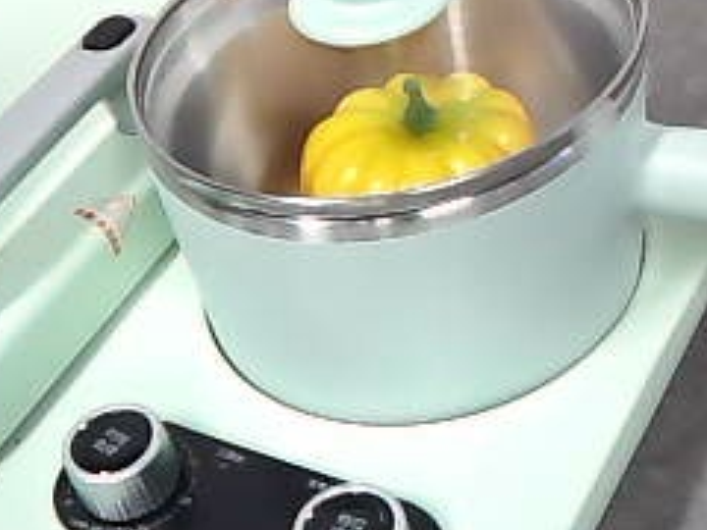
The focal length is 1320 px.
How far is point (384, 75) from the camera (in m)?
0.454
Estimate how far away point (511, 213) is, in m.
0.363
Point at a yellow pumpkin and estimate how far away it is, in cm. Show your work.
Location: (419, 131)
Edge pixels: (306, 151), (522, 107)
Apparent size = √((522 - 306)² + (151 - 107)²) = 220 px
Actual size ≈ 7.3 cm
Distance = focal length × actual size / apparent size = 1320 × 7.3 / 220 = 43.8 cm
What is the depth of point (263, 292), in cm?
39.5
